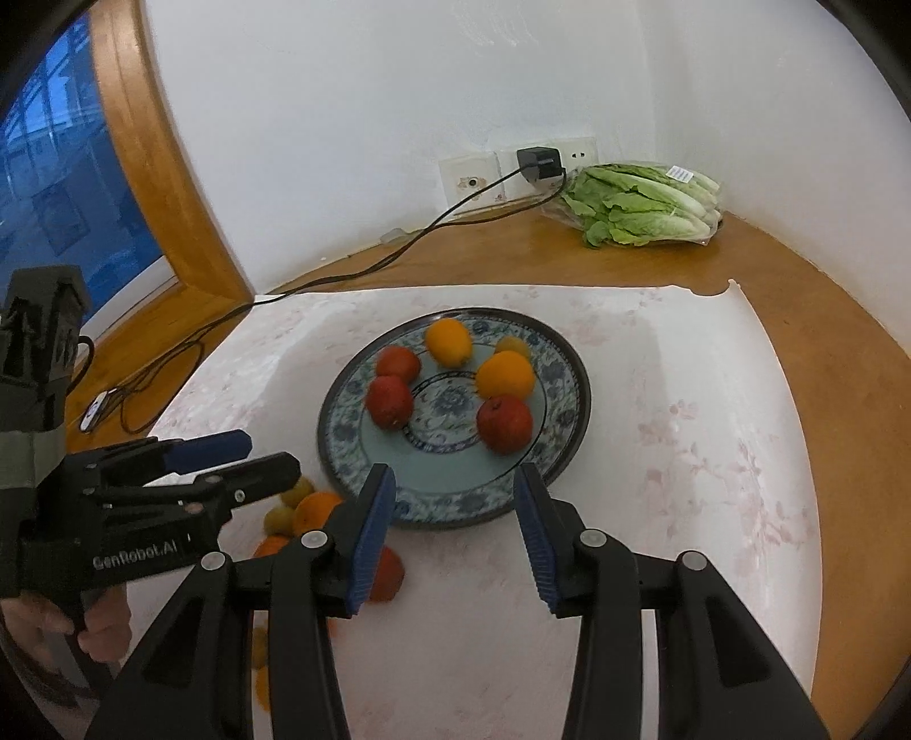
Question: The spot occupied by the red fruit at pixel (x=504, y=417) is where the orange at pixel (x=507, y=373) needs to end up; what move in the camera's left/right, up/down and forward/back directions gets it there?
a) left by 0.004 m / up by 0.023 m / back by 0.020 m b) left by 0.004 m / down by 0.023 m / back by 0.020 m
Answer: b

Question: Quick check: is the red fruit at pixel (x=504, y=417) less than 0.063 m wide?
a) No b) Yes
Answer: b

